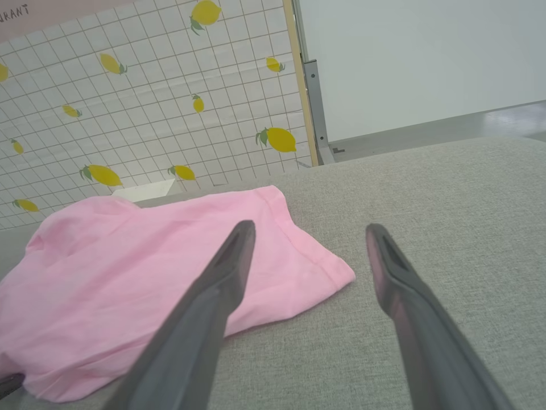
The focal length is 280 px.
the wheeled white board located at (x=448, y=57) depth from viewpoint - 84.4 centimetres
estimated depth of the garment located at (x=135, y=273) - 23.1 centimetres
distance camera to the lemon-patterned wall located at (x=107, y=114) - 83.3 centimetres
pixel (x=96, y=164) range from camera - 93.2 centimetres
